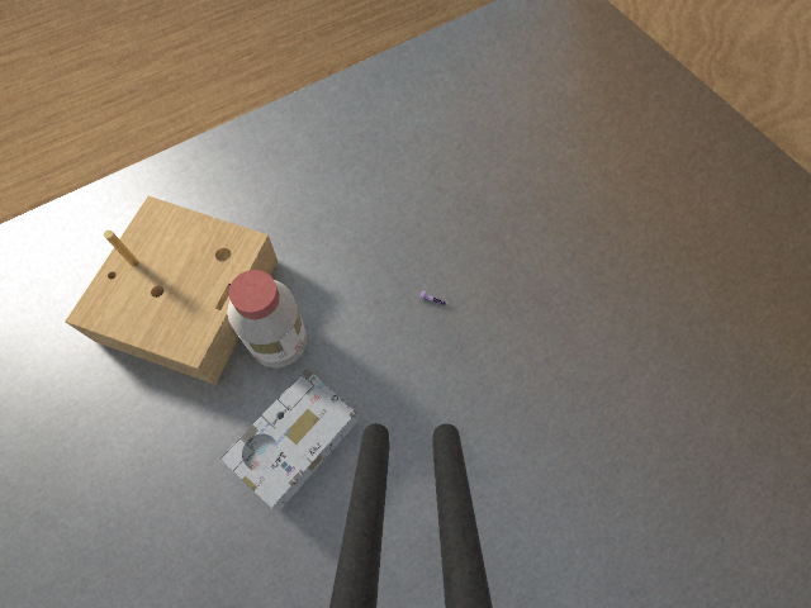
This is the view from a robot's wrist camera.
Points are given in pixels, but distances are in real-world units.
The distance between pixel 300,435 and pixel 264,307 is 9.6 cm.
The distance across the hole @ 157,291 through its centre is 0.9 cm.
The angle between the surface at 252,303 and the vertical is 90°.
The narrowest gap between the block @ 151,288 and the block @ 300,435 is 5.4 cm.
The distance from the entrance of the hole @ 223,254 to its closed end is 0.5 cm.
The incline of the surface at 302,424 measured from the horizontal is 0°.
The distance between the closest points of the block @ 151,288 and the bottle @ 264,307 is 0.7 cm.
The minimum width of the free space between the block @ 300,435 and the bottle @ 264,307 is 2.1 cm.
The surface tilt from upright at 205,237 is 90°.
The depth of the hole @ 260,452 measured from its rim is 0.5 cm.
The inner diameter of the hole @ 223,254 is 1.2 cm.
